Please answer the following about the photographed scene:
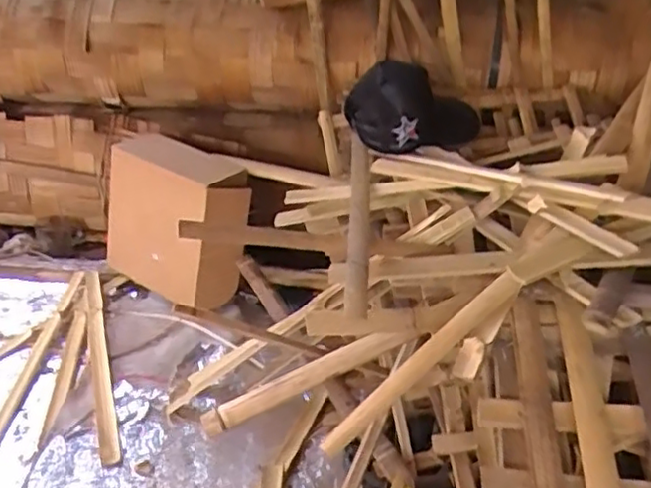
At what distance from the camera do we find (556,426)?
0.772 metres

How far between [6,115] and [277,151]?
22.34 inches

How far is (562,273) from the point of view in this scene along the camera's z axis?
824 millimetres

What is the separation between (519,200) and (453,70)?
46.9 cm

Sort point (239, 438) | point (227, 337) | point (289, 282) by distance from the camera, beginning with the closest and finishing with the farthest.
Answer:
1. point (239, 438)
2. point (227, 337)
3. point (289, 282)

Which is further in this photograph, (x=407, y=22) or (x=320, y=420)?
(x=407, y=22)

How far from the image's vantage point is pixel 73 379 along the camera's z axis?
41.39 inches

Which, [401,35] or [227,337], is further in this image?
[401,35]

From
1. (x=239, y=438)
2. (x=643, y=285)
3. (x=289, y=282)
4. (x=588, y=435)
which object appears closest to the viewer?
(x=588, y=435)

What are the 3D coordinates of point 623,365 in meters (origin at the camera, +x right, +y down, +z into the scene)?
(0.379, 0.155, 0.848)

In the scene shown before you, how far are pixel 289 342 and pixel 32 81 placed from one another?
728 millimetres

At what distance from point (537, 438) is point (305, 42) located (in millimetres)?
880

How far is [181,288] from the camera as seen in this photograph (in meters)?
1.280

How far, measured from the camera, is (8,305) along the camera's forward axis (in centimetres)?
124.2

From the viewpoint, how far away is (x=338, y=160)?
1.247m

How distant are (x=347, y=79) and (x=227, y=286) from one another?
0.480 m

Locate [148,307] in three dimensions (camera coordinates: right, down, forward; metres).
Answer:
(-0.328, 0.118, 1.233)

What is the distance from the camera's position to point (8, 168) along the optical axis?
4.480 feet

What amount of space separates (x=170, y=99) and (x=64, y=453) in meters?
0.732

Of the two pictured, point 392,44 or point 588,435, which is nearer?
point 588,435

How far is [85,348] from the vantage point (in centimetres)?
111.3

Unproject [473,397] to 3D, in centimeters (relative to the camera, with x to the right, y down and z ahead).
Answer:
(18.5, 19.1, 83.0)

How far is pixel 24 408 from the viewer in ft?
3.288
